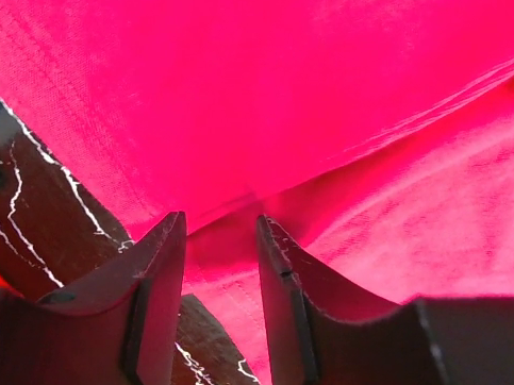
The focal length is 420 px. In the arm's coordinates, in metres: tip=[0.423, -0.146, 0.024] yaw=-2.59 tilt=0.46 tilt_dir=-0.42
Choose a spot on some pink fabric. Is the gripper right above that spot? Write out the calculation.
Pink fabric: at (206, 63)
Spot straight below the gripper: (228, 210)
Offset right in the picture: about -0.008 m
Offset up in the picture: about 0.055 m
Picture right, in the arm's axes = (cos(yaw), sin(yaw)) = (cos(-2.59), sin(-2.59)) = (-0.852, -0.524)
Picture up, in the arm's axes = (-sin(yaw), cos(yaw)) = (0.524, -0.852)
Move = offset right * picture right + offset up * picture up = -0.008 * (-0.852, -0.524) + 0.055 * (0.524, -0.852) = (0.036, -0.043) m
Target = tip + move = (0.423, -0.146) + (0.036, -0.043) = (0.459, -0.189) m
Distance to move = sqrt(0.036^2 + (-0.043)^2) = 0.056 m
Lined up (within 0.02 m)? 0.056 >= 0.02, so no
